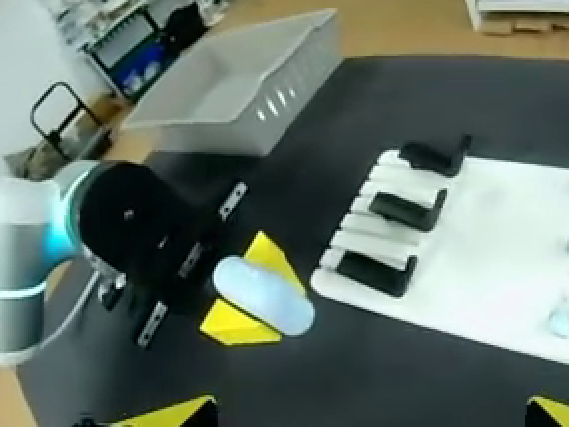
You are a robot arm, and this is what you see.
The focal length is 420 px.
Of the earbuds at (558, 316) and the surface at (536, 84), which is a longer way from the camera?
The surface at (536, 84).
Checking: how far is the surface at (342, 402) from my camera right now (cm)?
27.6 cm.
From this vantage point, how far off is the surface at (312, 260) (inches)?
14.7 in.
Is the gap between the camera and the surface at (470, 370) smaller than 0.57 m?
Yes.
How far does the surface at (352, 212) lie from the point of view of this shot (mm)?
378 mm.
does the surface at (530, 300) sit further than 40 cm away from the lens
No.
